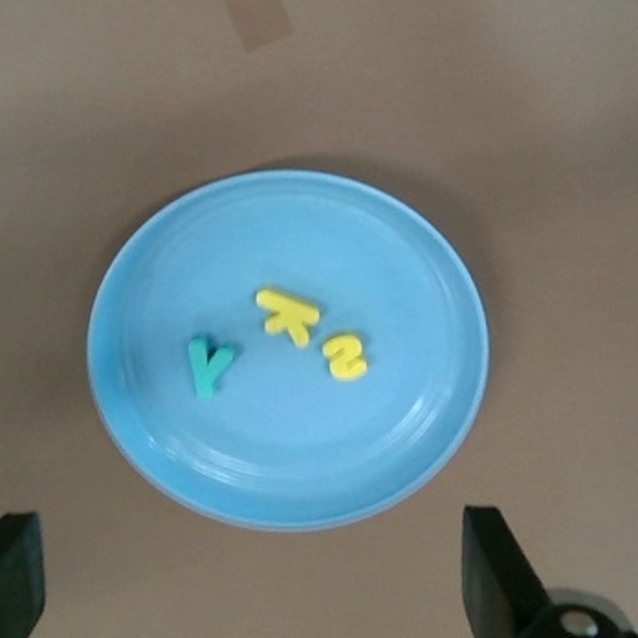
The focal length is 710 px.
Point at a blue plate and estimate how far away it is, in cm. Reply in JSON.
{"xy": [292, 448], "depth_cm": 38.9}
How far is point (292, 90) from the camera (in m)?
0.33
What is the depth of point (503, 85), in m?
0.33
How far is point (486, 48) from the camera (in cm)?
32.6
